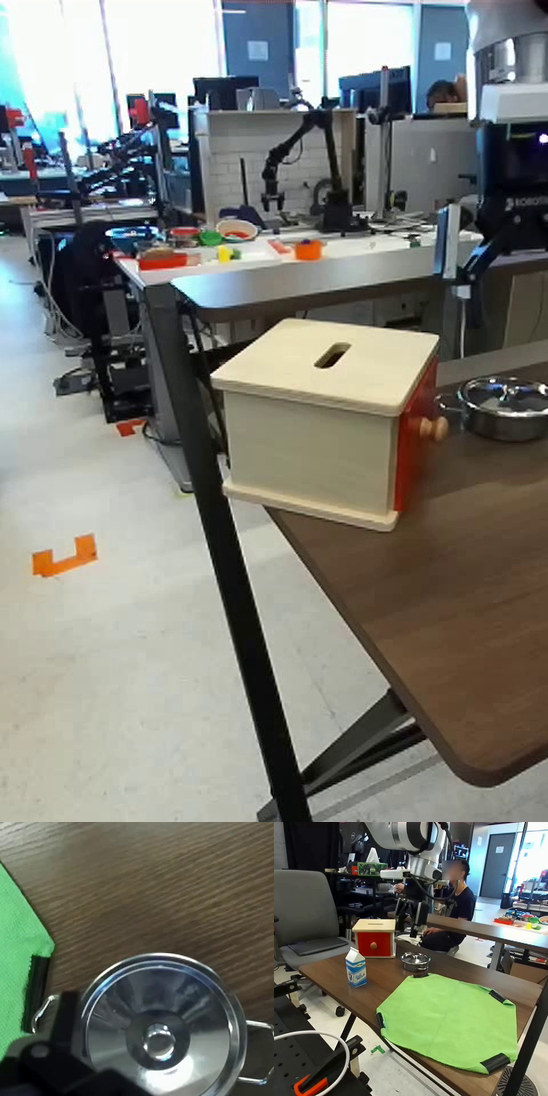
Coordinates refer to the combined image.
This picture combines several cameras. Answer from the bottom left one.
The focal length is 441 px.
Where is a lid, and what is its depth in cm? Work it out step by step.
Position in the image: (177, 999)
Edges: (89, 986), (244, 1062)
Size in the image = √((244 − 89)² + (1062 − 986)²) = 173 px
Real size ≈ 10.2 cm
Depth = focal length × real size ÷ size in the image = 441 × 10.2 ÷ 173 = 26.0 cm
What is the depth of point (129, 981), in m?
0.26
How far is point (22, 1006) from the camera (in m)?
0.28
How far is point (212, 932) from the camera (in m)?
0.28
